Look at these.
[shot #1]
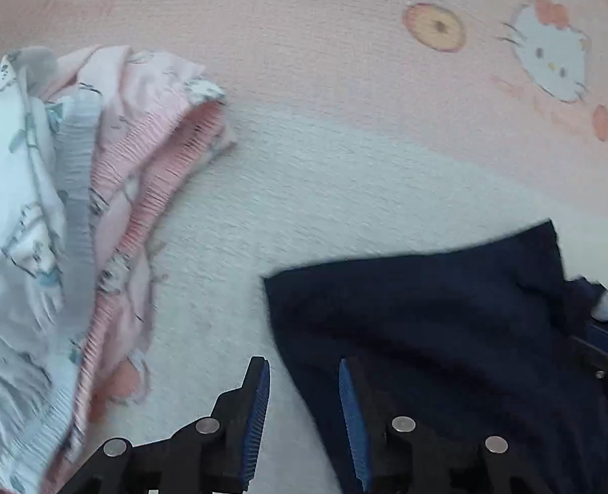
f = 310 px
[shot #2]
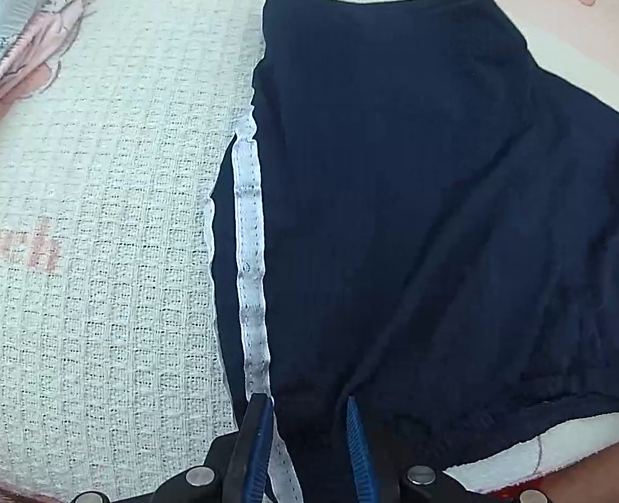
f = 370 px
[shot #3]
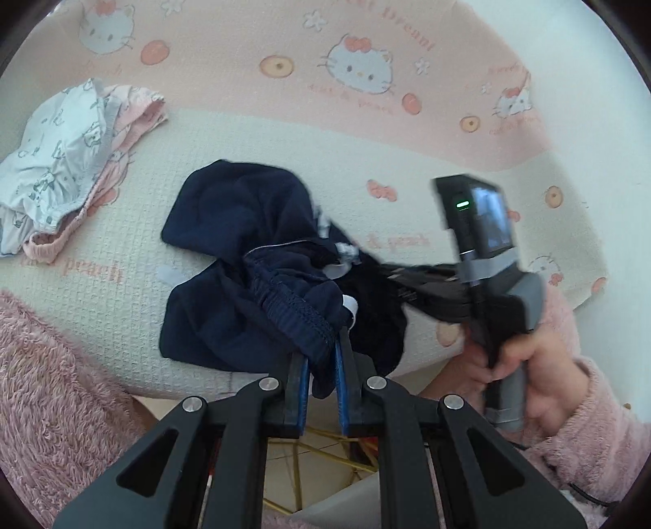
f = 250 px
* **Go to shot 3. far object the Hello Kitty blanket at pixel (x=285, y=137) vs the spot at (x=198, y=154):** The Hello Kitty blanket at pixel (x=285, y=137).
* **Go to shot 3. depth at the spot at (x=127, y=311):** 6.2 inches.
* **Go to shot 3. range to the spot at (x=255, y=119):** 11.4 inches.
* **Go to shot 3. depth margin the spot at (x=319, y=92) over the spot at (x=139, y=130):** 6.2 inches.
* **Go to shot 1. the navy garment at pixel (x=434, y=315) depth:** 5.8 inches.
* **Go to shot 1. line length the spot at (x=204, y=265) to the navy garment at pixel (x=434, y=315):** 5.0 inches.
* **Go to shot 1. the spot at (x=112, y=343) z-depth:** 5.6 inches.
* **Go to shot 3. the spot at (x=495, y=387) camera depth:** 5.9 inches.
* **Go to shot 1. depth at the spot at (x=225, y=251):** 6.9 inches.
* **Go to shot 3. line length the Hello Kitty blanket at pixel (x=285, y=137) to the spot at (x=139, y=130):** 7.8 inches.
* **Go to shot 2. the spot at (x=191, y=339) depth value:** 5.2 inches.
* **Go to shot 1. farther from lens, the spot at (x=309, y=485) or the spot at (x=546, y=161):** The spot at (x=546, y=161).
